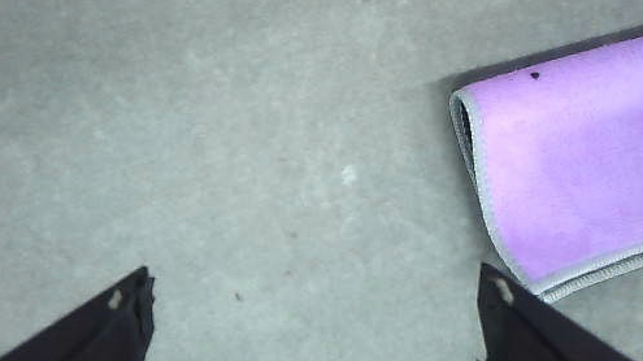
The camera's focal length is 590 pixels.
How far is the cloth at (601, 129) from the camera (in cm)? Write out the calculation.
Physical span ≈ 12.7 cm
Opposite edges: (579, 53), (641, 266)
Apparent span = √((641 − 579)² + (266 − 53)²) = 222 px
Distance = focal length × physical span ÷ apparent span = 590 × 12.7 ÷ 222 = 33.8 cm
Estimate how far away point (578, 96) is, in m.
0.319
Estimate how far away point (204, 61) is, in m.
0.308
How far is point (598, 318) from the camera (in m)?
0.341
